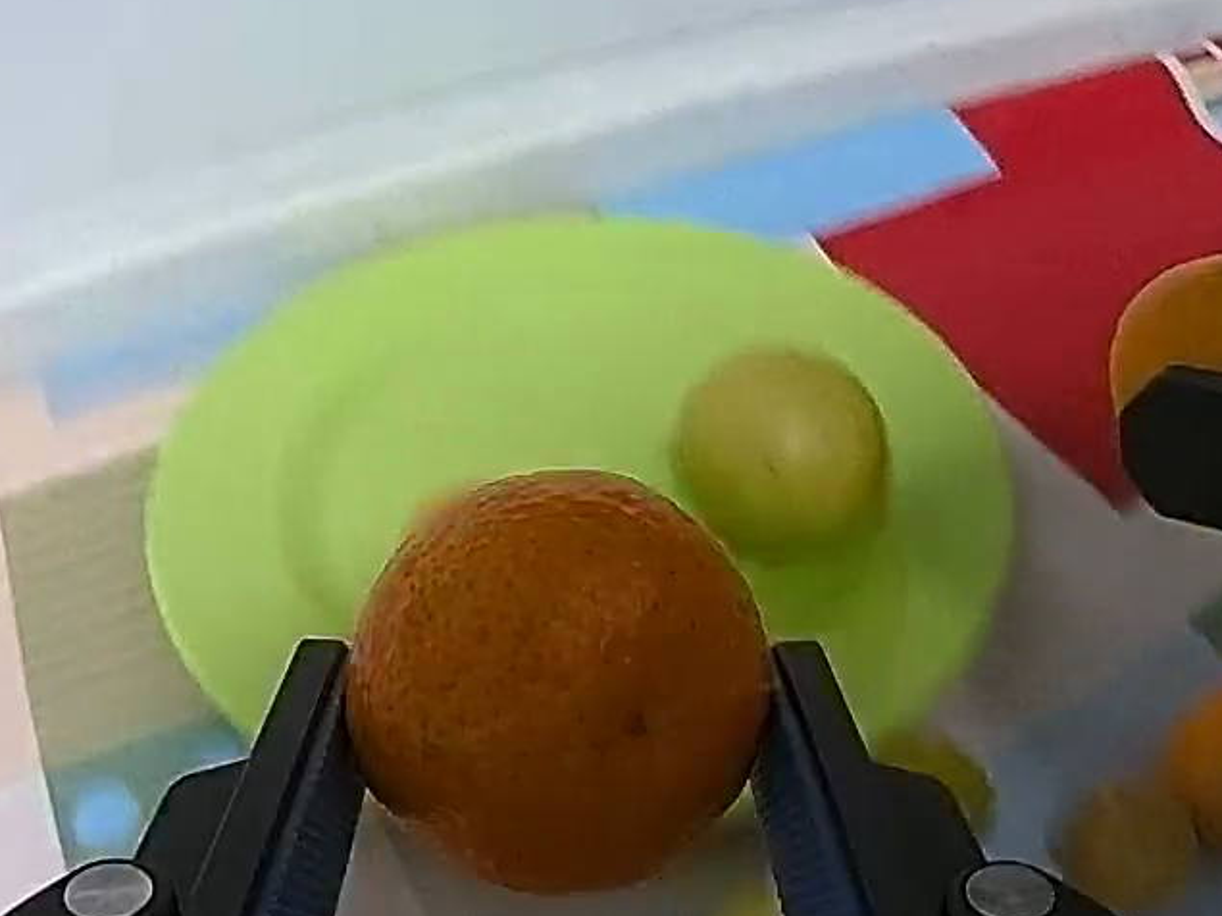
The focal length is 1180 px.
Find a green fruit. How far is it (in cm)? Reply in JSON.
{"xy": [778, 430], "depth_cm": 26.4}
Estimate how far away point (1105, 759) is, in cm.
23.6
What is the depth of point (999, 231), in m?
0.397
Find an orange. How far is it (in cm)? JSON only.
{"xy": [553, 682], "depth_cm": 9.6}
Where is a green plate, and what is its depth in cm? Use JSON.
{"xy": [532, 343], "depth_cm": 35.1}
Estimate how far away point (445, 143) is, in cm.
37.8
